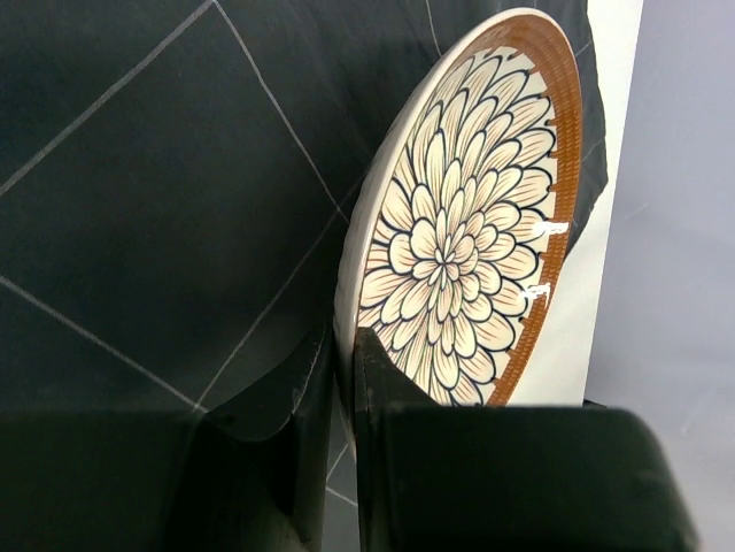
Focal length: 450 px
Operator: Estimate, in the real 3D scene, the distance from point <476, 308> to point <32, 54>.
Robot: Approximately 22.1 cm
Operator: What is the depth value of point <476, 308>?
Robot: Approximately 25.9 cm
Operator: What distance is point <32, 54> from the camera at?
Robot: Approximately 10.6 cm
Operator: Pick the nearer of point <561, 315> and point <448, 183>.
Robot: Point <448, 183>
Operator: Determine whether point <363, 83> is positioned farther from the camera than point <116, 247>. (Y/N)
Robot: Y
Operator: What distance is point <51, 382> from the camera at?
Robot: Approximately 12.8 cm
